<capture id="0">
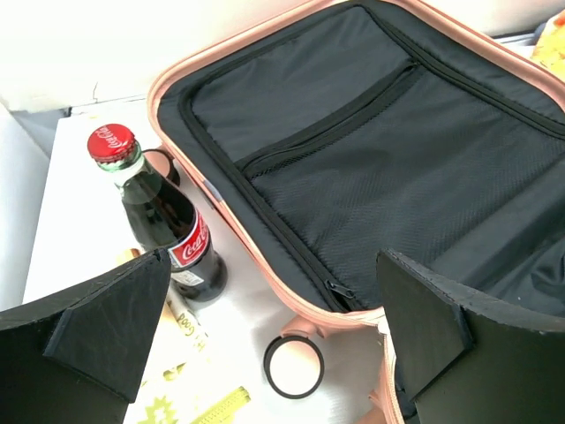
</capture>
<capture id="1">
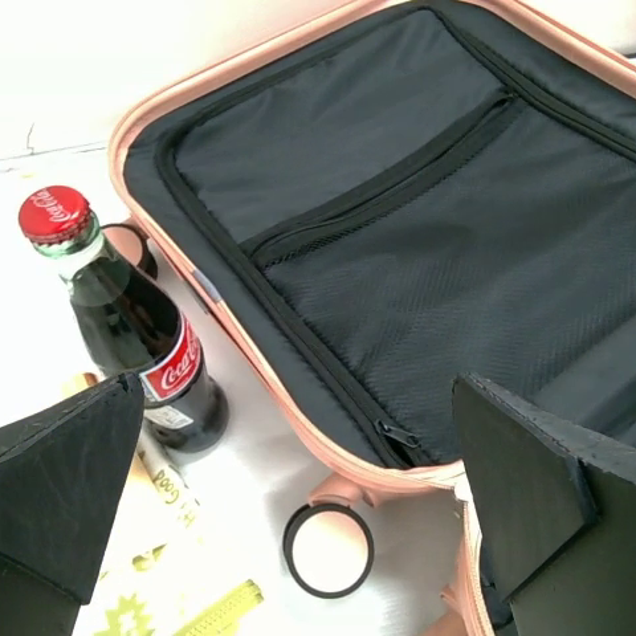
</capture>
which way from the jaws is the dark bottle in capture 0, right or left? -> left
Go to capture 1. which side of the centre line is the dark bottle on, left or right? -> left
